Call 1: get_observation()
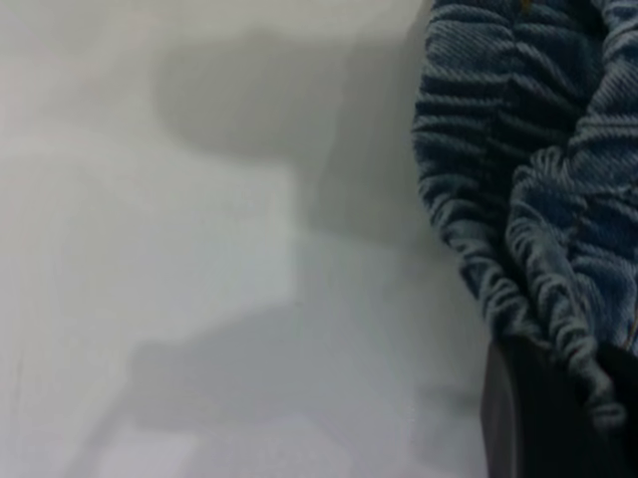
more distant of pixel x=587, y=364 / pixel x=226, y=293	pixel x=226, y=293
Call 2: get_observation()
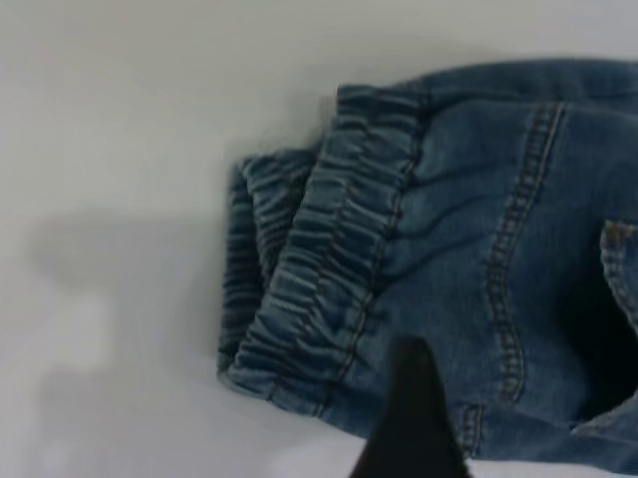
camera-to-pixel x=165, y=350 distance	265 millimetres
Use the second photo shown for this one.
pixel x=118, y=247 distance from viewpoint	266 millimetres
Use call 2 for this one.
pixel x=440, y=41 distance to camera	326 millimetres
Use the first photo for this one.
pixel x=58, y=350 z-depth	166 millimetres
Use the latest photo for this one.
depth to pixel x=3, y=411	245 millimetres
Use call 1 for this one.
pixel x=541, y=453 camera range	86 millimetres
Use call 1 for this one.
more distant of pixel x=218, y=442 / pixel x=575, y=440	pixel x=218, y=442
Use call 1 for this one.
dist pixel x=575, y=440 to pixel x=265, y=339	95 millimetres
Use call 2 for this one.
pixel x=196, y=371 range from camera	267 millimetres
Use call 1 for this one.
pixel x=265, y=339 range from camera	169 millimetres
